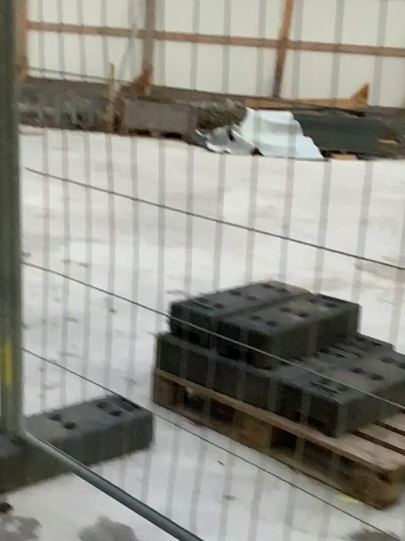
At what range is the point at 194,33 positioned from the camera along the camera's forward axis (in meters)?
2.17

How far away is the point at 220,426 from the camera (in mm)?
3413

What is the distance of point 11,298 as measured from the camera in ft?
9.38

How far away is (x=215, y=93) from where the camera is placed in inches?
86.8

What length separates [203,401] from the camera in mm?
3454

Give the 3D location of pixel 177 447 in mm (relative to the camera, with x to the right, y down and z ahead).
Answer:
(-92, 651, 3286)

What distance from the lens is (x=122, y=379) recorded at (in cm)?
381

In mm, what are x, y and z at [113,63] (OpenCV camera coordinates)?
(-228, -526, 2367)

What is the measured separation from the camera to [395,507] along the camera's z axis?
9.87 feet

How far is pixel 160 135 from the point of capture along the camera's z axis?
7.57 ft

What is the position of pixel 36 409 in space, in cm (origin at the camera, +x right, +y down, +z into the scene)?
(-63, 53, 340)

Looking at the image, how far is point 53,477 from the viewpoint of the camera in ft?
9.87
